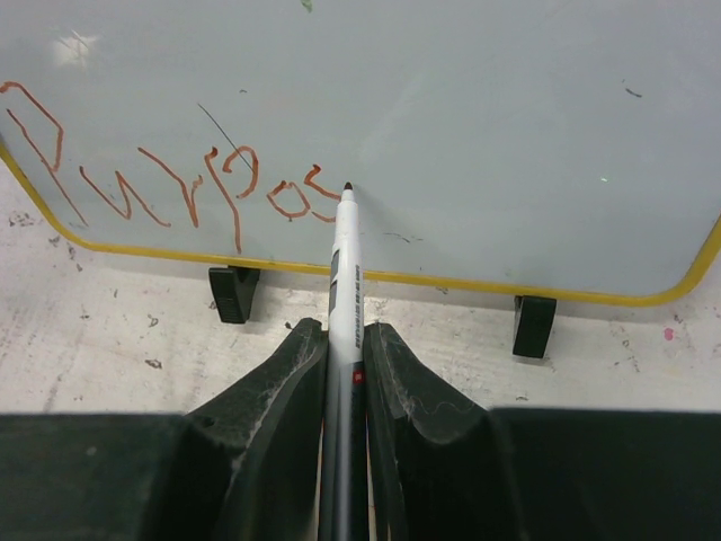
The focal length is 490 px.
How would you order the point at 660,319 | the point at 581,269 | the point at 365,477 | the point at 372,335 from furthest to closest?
the point at 660,319 > the point at 581,269 > the point at 372,335 > the point at 365,477

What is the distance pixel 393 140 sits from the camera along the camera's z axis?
0.174 meters

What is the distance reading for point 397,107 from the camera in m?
0.165

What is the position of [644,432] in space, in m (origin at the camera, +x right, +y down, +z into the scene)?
(0.019, 0.011, 0.032)

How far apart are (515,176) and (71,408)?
257 mm

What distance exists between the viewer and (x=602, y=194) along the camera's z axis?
165mm

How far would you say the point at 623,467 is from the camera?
31 mm

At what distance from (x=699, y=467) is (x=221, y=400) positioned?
0.230ft

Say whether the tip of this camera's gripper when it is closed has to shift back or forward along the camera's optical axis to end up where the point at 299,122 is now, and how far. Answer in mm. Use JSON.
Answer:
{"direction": "forward", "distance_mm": 29}

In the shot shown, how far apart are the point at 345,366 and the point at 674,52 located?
4.70 inches

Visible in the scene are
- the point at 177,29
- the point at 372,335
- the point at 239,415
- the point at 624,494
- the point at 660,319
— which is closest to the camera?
the point at 624,494

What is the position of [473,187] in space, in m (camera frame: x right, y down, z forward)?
(0.041, -0.030, 0.178)

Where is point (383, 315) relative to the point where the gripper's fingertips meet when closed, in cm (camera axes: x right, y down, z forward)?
(1.6, 0.4, 9.2)

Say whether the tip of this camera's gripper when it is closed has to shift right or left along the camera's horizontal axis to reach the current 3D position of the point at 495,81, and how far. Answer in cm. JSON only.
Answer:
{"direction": "right", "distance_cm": 4.6}

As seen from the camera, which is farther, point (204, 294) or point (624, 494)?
point (204, 294)

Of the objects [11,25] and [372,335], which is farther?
[11,25]

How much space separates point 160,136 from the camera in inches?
7.75

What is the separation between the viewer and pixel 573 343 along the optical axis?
217 mm

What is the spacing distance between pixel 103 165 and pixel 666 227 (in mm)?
226

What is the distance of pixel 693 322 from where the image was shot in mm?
208

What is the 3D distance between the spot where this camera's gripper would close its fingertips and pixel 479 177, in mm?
74

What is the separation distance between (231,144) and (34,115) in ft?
0.286

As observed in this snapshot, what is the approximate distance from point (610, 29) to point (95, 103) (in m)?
0.182

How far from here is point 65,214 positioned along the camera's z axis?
24.5 cm

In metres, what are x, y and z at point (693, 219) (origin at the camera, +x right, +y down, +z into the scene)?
(0.111, -0.017, 0.162)

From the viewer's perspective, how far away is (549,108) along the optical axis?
150mm

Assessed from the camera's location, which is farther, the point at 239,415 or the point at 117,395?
the point at 117,395
